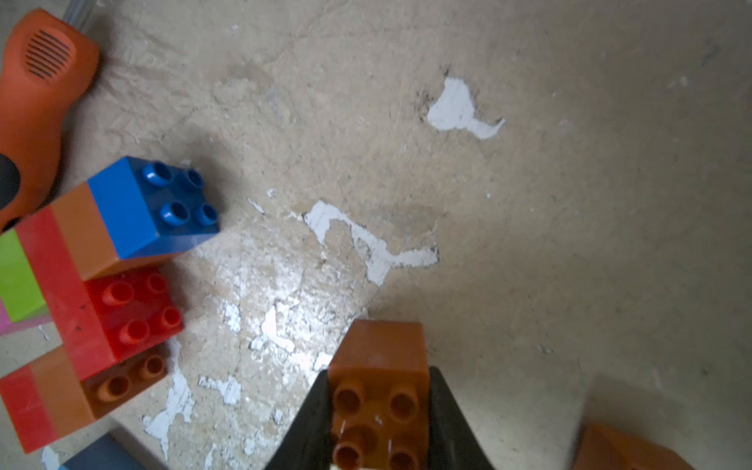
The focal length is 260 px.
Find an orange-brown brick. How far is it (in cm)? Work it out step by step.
Position in the image: (380, 361)
Opposite edges: (332, 394), (428, 394)
Apparent span = 428 − 332 = 96 px
True span ≈ 2.8 cm
Depth = focal length × true span ÷ apparent span = 260 × 2.8 ÷ 96 = 7.6 cm
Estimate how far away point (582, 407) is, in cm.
11.1
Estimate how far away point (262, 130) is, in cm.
12.3
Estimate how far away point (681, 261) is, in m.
0.104
